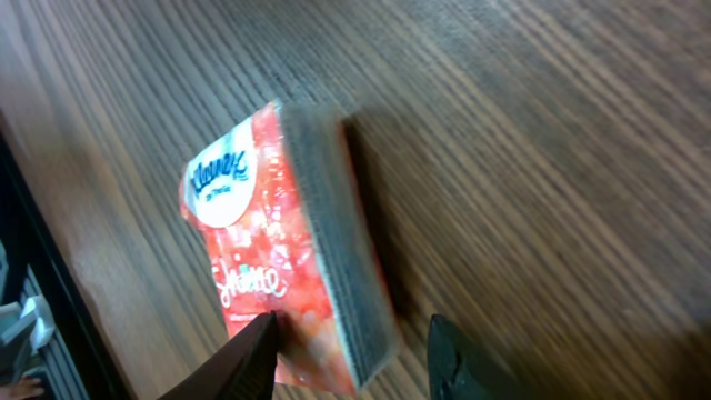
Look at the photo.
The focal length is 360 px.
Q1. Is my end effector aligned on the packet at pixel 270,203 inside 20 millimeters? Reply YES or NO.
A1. NO.

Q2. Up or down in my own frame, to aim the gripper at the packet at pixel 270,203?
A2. Up.

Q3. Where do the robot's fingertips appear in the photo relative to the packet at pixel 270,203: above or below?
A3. Below.

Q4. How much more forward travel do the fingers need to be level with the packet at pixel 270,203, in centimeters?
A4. 0.7 centimeters.

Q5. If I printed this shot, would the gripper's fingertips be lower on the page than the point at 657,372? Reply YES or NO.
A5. NO.

